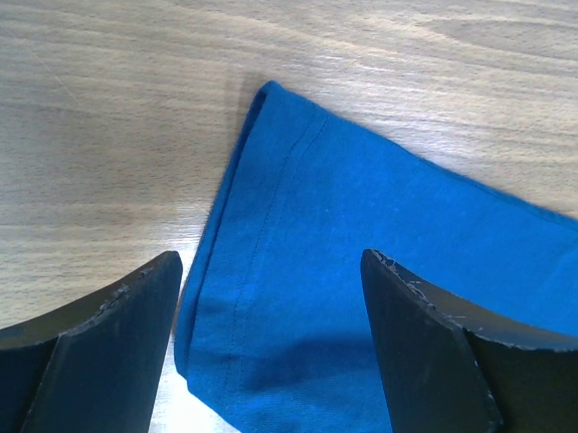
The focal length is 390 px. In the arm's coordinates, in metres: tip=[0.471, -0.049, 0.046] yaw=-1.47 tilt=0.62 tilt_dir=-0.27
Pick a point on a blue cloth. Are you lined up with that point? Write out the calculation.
Blue cloth: pixel (273, 348)
Where the gripper would land if lowered vertically: (252, 227)
Gap right in the picture ≈ 0.009 m
Gap up in the picture ≈ -0.065 m
Picture right, in the arm's axes = (cos(yaw), sin(yaw)) = (cos(-1.47), sin(-1.47)) = (0.101, -0.995)
Picture up, in the arm's axes = (-sin(yaw), cos(yaw)) = (0.995, 0.101)
Move = gap right · picture right + gap up · picture up = 0.009 · (0.101, -0.995) + (-0.065) · (0.995, 0.101) = (-0.064, -0.016) m
Target = tip + move = (0.471, -0.049) + (-0.064, -0.016) = (0.407, -0.065) m
Distance to move = √((-0.064)² + (-0.016)²) = 0.066 m
Lined up (within 0.02 m)? 0.066 ≥ 0.02, so no
